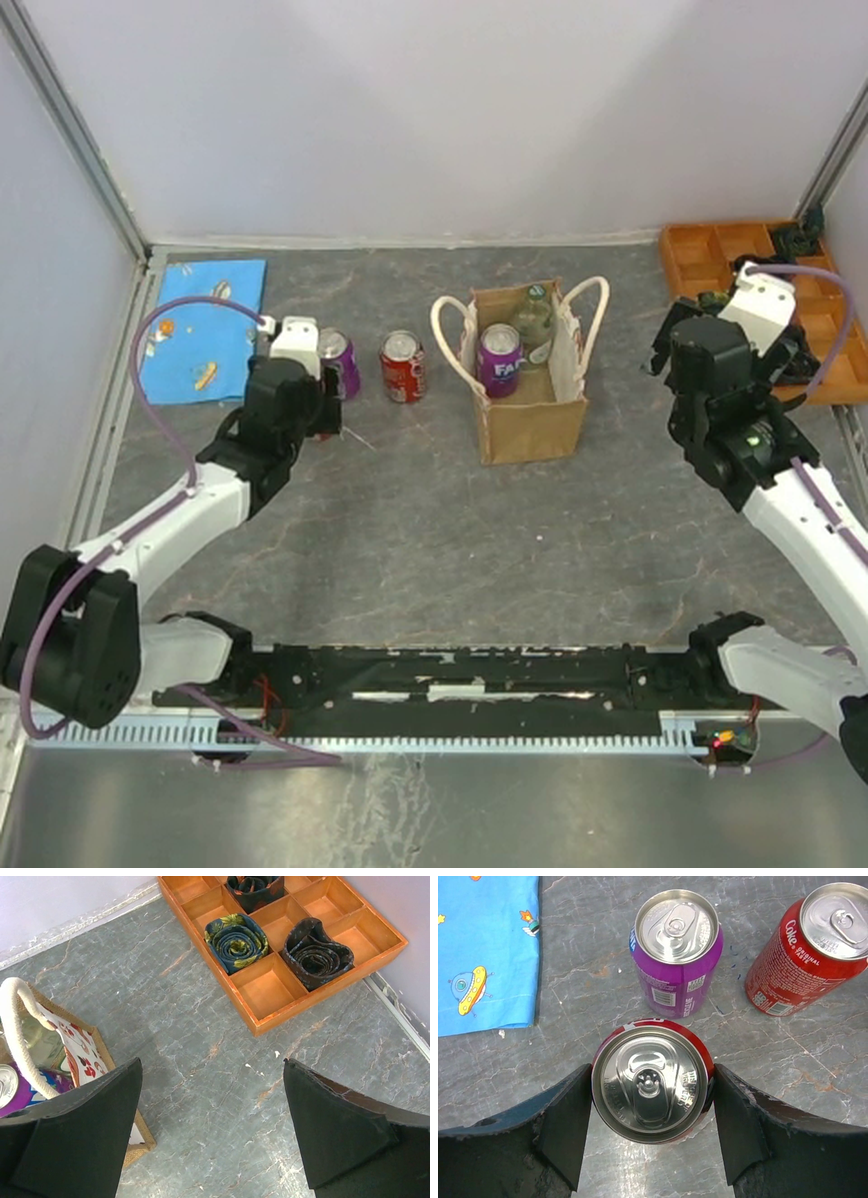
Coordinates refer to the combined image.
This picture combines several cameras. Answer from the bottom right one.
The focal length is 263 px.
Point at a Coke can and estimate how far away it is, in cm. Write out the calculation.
Position in the image: (807, 946)
Edges: (787, 910), (834, 988)
Apparent size = √((834 − 787)² + (988 − 910)²) = 91 px
Actual size ≈ 6.2 cm
Distance from the camera = focal length × actual size / apparent size = 263 × 6.2 / 91 = 17.9 cm
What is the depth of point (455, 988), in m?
0.285
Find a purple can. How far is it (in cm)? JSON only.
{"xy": [676, 943], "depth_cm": 16.6}
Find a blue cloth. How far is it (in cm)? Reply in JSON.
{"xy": [485, 950], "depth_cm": 29.0}
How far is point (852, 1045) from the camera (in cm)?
25.6
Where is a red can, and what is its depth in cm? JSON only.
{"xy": [651, 1097], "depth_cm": 11.9}
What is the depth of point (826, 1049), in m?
0.256
